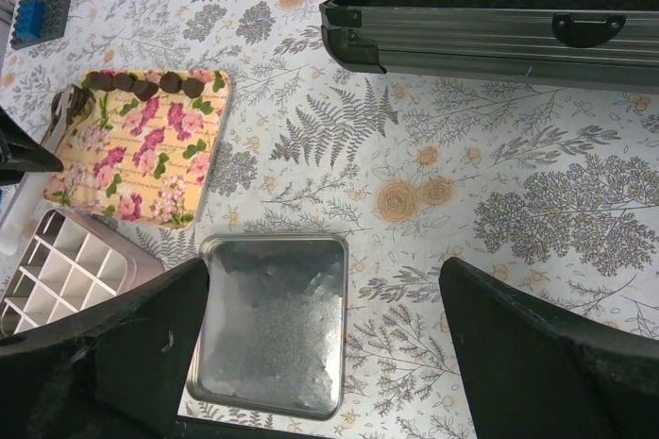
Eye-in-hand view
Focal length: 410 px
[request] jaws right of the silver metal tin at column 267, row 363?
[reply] yes
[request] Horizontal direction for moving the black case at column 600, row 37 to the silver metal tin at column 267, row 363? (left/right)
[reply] left
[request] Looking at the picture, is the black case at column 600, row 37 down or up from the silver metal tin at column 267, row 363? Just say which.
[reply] up
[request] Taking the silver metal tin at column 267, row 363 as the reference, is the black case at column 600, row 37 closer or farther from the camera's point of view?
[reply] closer
